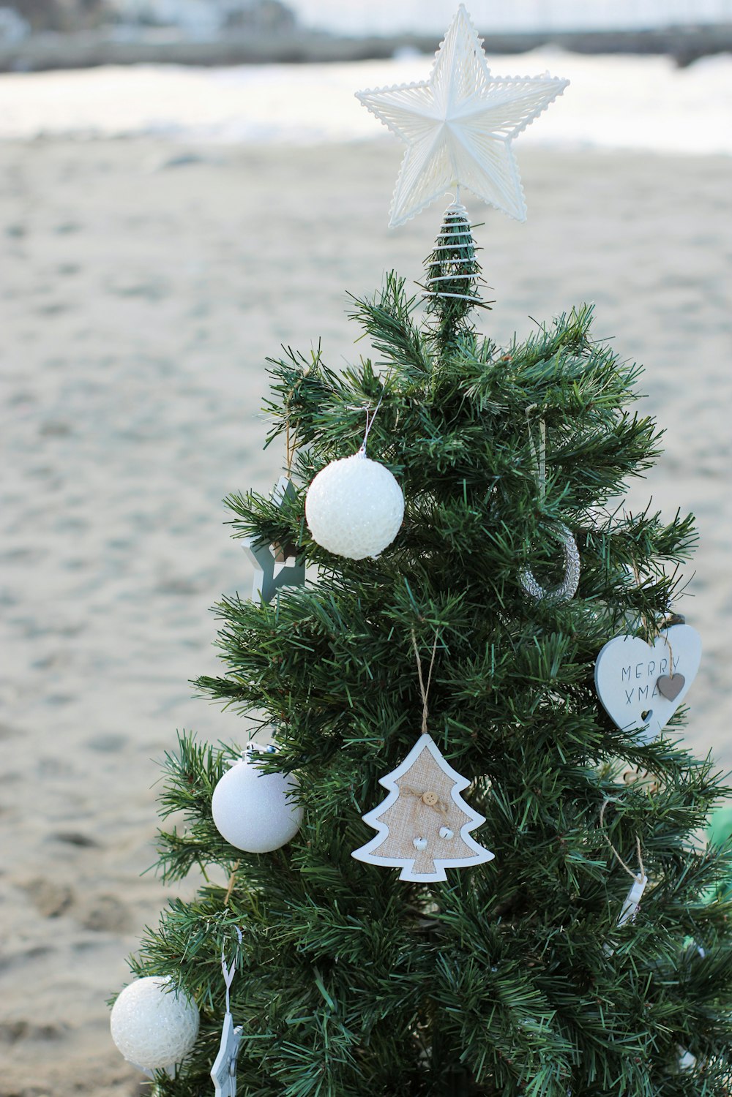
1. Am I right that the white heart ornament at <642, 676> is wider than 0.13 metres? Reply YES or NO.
NO
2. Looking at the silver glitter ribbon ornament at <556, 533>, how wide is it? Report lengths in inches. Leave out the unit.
1.7
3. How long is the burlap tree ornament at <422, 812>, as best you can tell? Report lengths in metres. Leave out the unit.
0.173
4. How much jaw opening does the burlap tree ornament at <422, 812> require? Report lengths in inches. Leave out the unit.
3.3
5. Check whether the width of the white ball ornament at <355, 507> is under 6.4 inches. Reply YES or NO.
YES
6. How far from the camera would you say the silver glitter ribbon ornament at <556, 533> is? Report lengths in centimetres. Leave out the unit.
107.9
